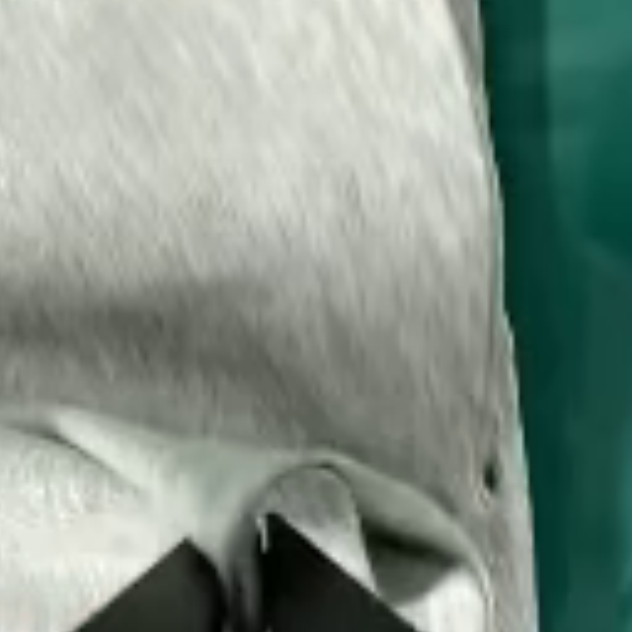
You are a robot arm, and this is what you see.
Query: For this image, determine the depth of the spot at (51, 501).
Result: 0.221 meters from the camera.
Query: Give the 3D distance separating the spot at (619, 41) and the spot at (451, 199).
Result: 0.036 meters
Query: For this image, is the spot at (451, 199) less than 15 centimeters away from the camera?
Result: Nope.
